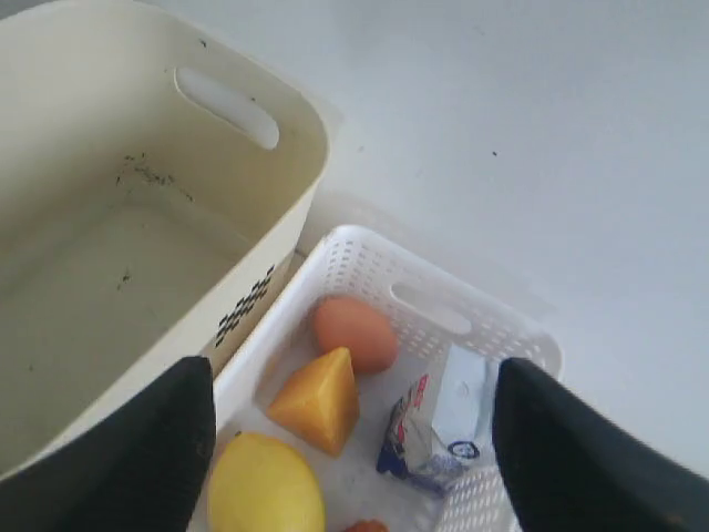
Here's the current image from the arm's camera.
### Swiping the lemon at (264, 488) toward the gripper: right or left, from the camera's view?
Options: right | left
right

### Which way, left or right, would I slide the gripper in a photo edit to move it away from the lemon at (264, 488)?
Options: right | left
right

